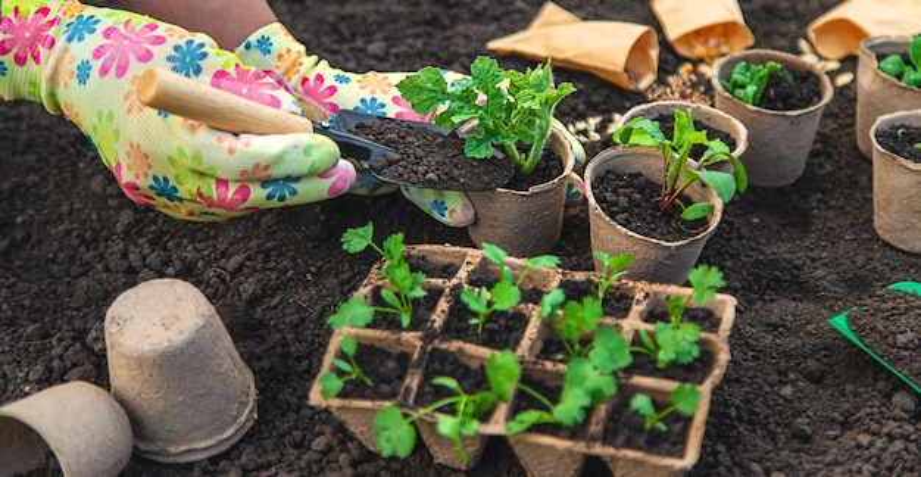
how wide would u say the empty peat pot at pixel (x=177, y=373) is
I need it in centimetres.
6.4 centimeters
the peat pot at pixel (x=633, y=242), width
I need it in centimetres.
8.2 centimeters
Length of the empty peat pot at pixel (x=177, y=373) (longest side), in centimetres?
9.2 centimeters
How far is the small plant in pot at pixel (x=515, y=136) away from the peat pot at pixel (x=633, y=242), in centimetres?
8.6 centimeters
